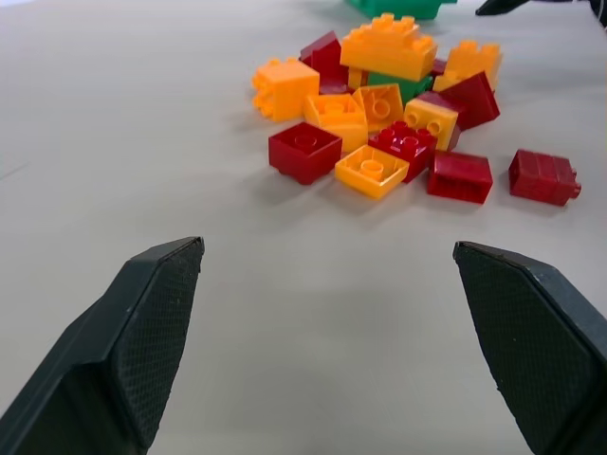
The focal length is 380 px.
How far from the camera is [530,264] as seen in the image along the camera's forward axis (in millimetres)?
76

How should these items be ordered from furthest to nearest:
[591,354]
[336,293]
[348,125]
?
[348,125]
[336,293]
[591,354]

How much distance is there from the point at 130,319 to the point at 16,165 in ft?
0.78

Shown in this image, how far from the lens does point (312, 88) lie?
271mm

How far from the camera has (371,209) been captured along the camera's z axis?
21.0cm

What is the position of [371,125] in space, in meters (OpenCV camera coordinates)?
(0.046, -0.070, 0.252)

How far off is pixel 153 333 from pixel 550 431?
73 mm

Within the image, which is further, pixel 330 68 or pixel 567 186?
pixel 330 68

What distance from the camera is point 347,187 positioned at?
0.22 m

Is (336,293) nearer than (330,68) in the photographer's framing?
Yes

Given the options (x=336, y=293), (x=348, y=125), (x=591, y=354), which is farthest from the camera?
(x=348, y=125)

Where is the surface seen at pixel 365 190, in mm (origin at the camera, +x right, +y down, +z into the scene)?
(35, -22, 209)

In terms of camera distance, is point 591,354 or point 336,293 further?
point 336,293

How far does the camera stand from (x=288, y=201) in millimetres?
214

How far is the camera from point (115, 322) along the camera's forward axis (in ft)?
0.20

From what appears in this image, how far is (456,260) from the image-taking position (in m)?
0.10

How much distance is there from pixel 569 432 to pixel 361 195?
6.59 inches

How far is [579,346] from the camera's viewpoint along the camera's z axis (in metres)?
0.06

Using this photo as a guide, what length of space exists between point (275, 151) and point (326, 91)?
0.10m

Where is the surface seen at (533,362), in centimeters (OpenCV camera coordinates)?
(4.3, 2.5, 6.9)

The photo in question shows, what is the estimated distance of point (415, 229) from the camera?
0.20m

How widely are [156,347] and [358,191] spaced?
169 millimetres

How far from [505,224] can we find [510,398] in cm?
14.9
